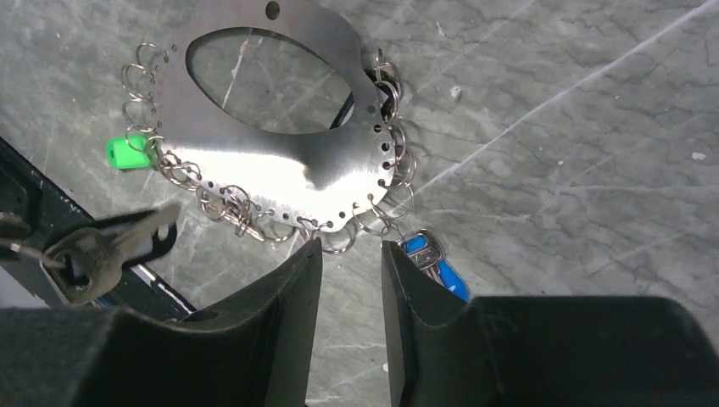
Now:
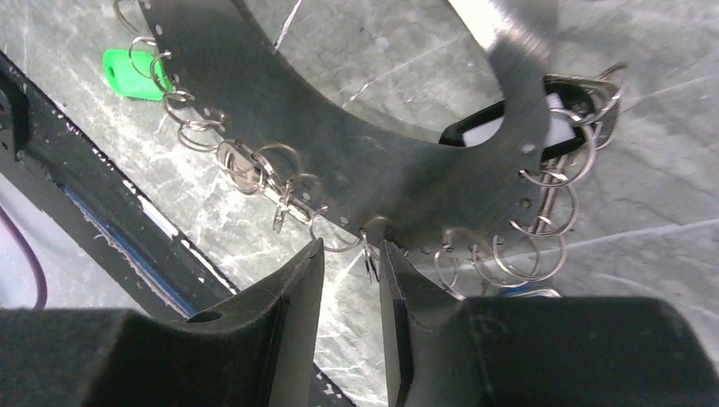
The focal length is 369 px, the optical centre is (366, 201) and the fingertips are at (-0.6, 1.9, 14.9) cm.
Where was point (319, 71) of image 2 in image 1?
[248, 120]
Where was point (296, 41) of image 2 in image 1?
[232, 105]
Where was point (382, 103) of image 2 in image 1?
[286, 131]
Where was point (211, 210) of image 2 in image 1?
[182, 247]
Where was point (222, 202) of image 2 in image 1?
[190, 236]
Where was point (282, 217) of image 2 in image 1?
[239, 234]
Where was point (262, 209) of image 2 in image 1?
[219, 233]
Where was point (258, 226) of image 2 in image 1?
[218, 250]
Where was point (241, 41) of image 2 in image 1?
[199, 111]
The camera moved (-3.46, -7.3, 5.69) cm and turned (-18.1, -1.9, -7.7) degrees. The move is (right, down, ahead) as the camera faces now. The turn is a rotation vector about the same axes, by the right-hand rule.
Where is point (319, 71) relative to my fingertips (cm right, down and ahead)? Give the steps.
Match in image 1: (248, 120)
Lens distortion: small
Without the rotation = (248, 120) rotated by (18.1, 1.9, 7.7) degrees = (268, -32)
Shift in y = -32 − 71 = -103 px
Pixels from centre = -32 − 201 = -233 px
Depth = (focal length × move down − pixels from centre × move ahead) ÷ shift = (369 × (-7.3) − (-233) × 5.69) ÷ (-103) = (-2693.7 − (-1325.77)) ÷ (-103) = -1367.93 ÷ (-103) = 13.3 cm
Right of the camera = (x − centre x) × depth ÷ focal length = (319 − 366) × 13.3 ÷ 369 = -1.7 cm
Down from the camera = (y − centre y) × depth ÷ focal length = (71 − 201) × 13.3 ÷ 369 = -4.7 cm
Offset = (right, down, depth) − fingertips = (-1.7, -4.7, 13.3) − (-0.6, 1.9, 14.9) = (-1.1, -6.6, -1.6) cm
Is that point where the fingertips would close? no
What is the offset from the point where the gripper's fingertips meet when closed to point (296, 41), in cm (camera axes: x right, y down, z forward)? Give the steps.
Match in image 1: (232, 105)
Lens distortion: small
Without the rotation = (232, 105) rotated by (18.1, 1.9, 7.7) degrees = (251, -54)
Shift in y = -54 − 41 = -95 px
Pixels from centre = -54 − 201 = -255 px
Depth = (focal length × move down − pixels from centre × move ahead) ÷ shift = (369 × (-7.3) − (-255) × 5.69) ÷ (-95) = (-2693.7 − (-1450.95)) ÷ (-95) = -1242.75 ÷ (-95) = 13.1 cm
Right of the camera = (x − centre x) × depth ÷ focal length = (296 − 366) × 13.1 ÷ 369 = -2.5 cm
Down from the camera = (y − centre y) × depth ÷ focal length = (41 − 201) × 13.1 ÷ 369 = -5.7 cm
Offset = (right, down, depth) − fingertips = (-2.5, -5.7, 13.1) − (-0.6, 1.9, 14.9) = (-1.9, -7.6, -1.8) cm
Is that point where the fingertips would close? no
